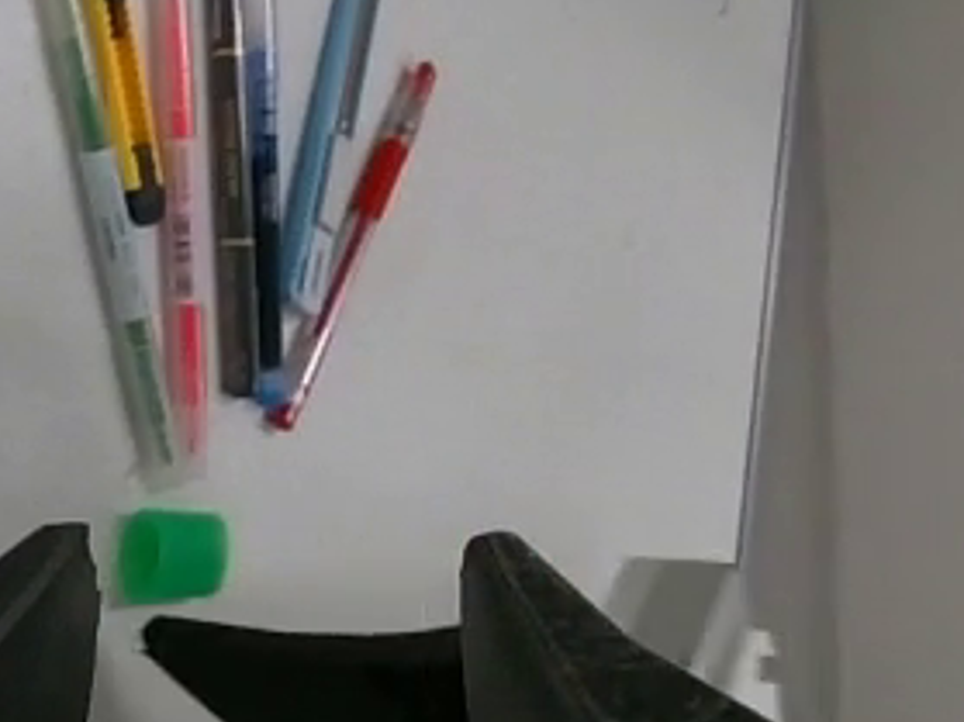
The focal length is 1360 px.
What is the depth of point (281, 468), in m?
0.445
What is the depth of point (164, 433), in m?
0.395
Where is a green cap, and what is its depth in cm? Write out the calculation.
Position in the image: (167, 547)
Opposite edges: (119, 556), (226, 556)
Span in the image = 226 - 119 = 107 px
Physical span ~ 3.2 cm
Depth = focal length * physical span / span in the image = 1360 * 3.2 / 107 = 40.7 cm
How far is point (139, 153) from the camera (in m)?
0.378
